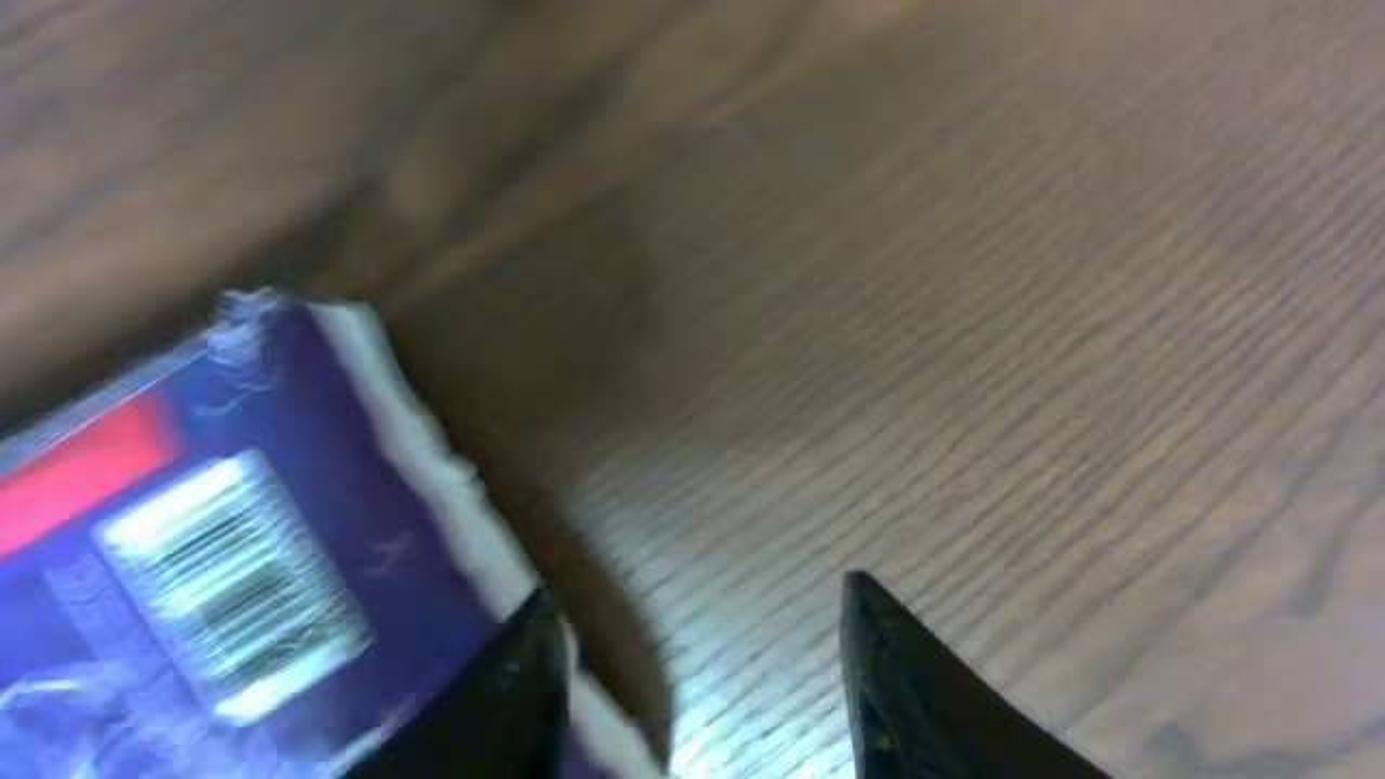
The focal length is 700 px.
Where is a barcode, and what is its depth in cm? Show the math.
Position in the image: (223, 565)
Edges: (172, 487), (302, 689)
Size in pixels = √((302 - 172)² + (689 - 487)²) = 240 px
True size ≈ 3.3 cm
Depth = focal length × true size / size in pixels = 700 × 3.3 / 240 = 9.6 cm
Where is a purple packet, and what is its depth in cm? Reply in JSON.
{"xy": [267, 572], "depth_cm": 9.6}
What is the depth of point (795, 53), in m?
0.159
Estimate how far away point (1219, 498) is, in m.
0.174
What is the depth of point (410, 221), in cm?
14.9
